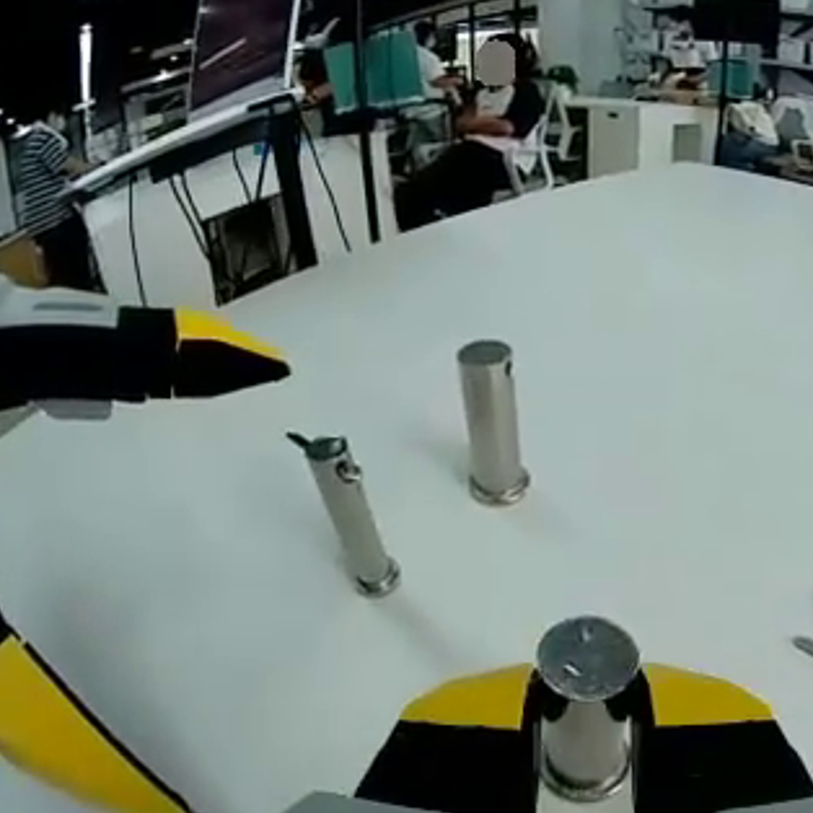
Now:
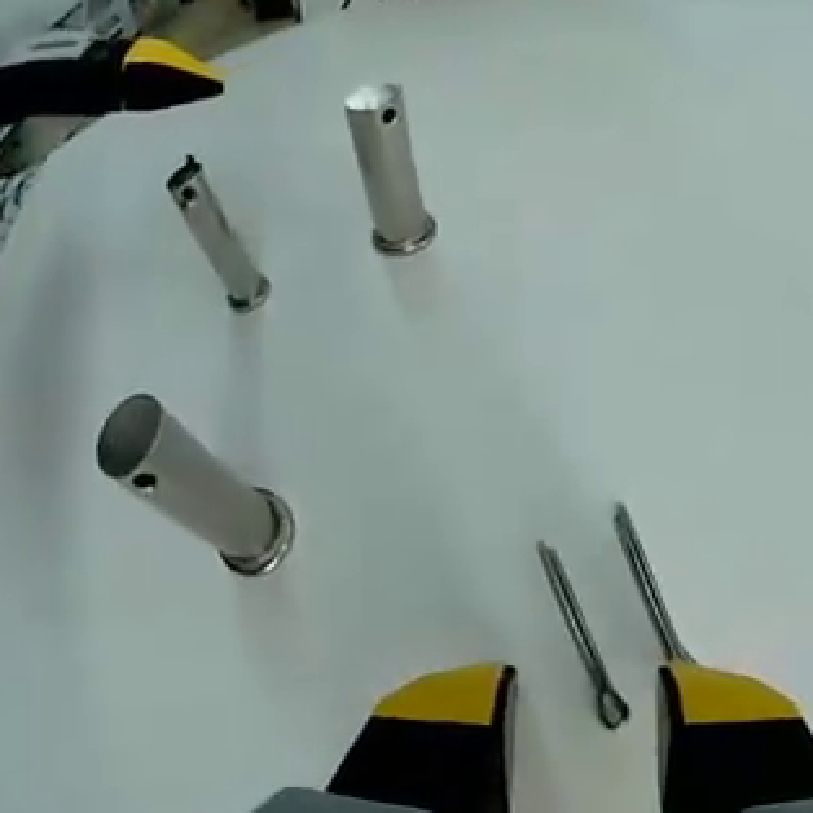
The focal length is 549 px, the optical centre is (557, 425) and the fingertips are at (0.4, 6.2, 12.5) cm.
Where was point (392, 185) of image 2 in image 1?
[501, 433]
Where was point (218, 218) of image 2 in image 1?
[366, 493]
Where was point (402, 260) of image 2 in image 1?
[508, 505]
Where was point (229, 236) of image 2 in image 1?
[365, 514]
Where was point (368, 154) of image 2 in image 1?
[483, 406]
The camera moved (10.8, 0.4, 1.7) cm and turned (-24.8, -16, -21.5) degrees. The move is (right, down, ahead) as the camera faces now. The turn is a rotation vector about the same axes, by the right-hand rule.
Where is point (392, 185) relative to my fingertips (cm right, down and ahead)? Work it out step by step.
Match in image 1: (501, 433)
Lens distortion: significant, but it mostly cancels in the depth
With the camera's turn undone = (501, 433) rotated by (24.8, 16, 21.5) degrees = (706, 191)
Parallax in x = 706 − 392 = 314 px
Pixels from centre = 706 − 557 = 149 px
Depth = (focal length × move right − pixels from centre × move ahead) ÷ parallax = (549 × 10.8 − 149 × 1.7) ÷ 314 = (5929.2 − 253.3) ÷ 314 = 5675.9 ÷ 314 = 18.1 cm
Right of the camera ≈ -6.1 cm
Down from the camera ≈ -8.8 cm
Offset = (right, down, depth) − fingertips = (-6.1, -8.8, 18.1) − (0.4, 6.2, 12.5) = (-6.5, -15.0, 5.6) cm
Between the fingers? no
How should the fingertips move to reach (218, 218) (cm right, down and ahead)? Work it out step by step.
Match in image 1: (366, 493)
Lens distortion: too large to triangulate
Depth ≈ 14.8 cm
Right of the camera ≈ -11.3 cm
Down from the camera ≈ -6.9 cm
Offset = (right, down, depth) − fingertips = (-11.3, -6.9, 14.8) − (0.4, 6.2, 12.5) = (-11.7, -13.1, 2.3) cm
Between the fingers? no
